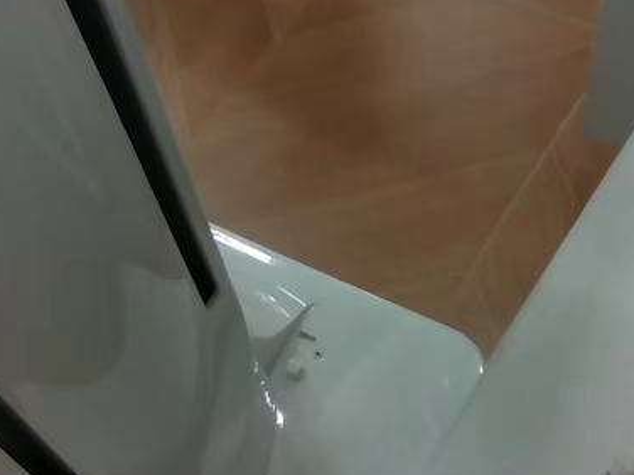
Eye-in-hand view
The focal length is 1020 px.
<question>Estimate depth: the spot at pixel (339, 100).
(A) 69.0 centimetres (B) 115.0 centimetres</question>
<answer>(B) 115.0 centimetres</answer>
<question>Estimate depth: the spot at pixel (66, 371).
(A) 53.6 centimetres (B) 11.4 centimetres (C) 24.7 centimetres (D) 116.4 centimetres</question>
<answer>(A) 53.6 centimetres</answer>
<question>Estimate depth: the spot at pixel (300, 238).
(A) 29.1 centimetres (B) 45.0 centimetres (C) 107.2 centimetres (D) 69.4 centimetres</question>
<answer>(C) 107.2 centimetres</answer>
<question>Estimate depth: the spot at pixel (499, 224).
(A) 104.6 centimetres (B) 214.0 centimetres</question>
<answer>(A) 104.6 centimetres</answer>
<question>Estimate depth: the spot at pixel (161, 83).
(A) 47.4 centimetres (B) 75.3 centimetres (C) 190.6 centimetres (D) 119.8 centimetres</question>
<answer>(D) 119.8 centimetres</answer>
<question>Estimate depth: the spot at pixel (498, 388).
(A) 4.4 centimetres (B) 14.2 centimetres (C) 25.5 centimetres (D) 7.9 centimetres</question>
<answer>(C) 25.5 centimetres</answer>
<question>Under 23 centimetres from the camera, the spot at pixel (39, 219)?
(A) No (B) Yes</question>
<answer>(A) No</answer>
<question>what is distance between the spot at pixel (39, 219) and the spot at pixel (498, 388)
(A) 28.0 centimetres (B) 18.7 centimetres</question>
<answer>(A) 28.0 centimetres</answer>
